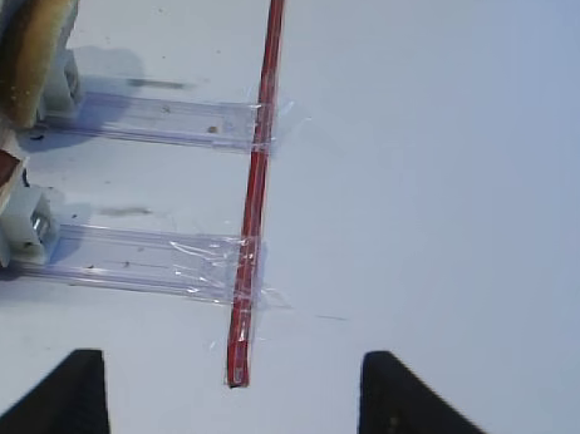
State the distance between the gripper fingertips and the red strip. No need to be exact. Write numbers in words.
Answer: Twenty centimetres.
